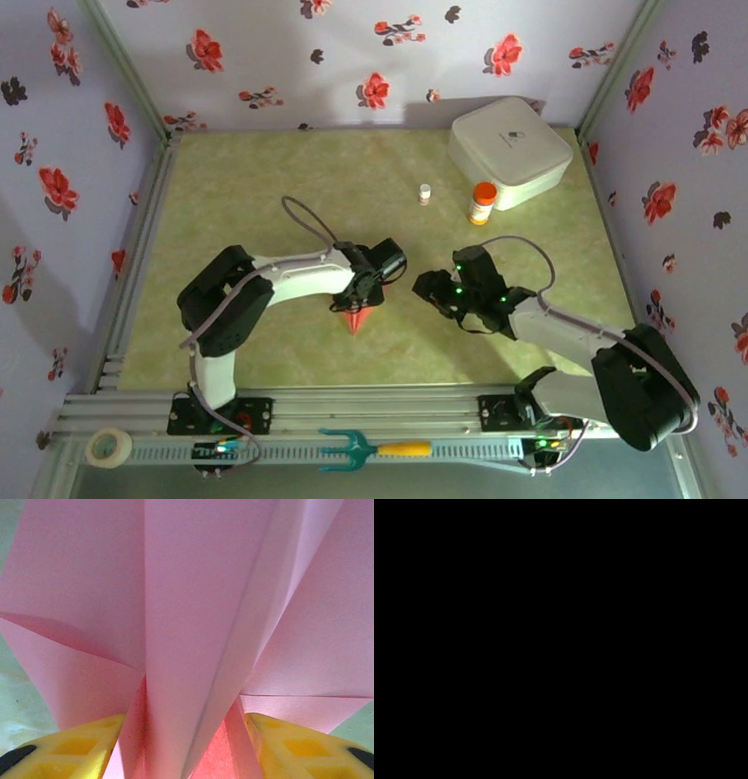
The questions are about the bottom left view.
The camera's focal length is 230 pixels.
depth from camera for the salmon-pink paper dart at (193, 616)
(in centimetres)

8.4cm

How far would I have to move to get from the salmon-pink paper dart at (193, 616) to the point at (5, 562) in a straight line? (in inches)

2.7in

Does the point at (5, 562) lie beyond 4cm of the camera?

yes

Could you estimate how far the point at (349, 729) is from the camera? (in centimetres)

9.5cm

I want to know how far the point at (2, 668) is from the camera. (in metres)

0.090m

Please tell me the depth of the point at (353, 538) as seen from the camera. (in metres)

0.078m

